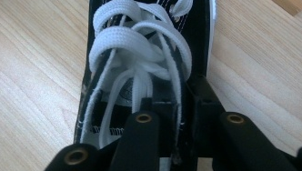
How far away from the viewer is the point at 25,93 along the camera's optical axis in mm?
153

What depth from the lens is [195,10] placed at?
0.13 m

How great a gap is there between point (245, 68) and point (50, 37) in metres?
0.16

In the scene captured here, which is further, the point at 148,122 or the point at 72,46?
the point at 72,46

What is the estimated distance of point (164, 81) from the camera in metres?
0.10

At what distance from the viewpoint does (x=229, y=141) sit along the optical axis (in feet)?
0.20

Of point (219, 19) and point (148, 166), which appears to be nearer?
point (148, 166)

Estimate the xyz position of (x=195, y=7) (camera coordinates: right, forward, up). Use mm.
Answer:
(29, 125, 50)

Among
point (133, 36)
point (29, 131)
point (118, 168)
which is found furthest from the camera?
point (29, 131)

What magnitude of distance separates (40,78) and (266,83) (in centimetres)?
17.7

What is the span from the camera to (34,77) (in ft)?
0.51

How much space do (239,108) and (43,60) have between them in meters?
0.16

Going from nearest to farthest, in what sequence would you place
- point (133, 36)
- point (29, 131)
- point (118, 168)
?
1. point (118, 168)
2. point (133, 36)
3. point (29, 131)

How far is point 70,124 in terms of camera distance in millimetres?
149

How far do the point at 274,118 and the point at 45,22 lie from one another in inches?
7.80

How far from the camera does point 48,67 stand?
15.6 centimetres

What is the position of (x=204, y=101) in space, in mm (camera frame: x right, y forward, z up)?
(22, 78, -6)

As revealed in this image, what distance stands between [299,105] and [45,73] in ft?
0.66

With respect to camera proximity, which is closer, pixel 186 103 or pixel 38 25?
pixel 186 103

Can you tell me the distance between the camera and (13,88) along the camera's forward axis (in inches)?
6.06

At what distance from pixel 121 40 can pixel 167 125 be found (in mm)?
41

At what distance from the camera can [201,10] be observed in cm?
12.6

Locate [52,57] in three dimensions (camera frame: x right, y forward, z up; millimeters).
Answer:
(-78, 158, 22)
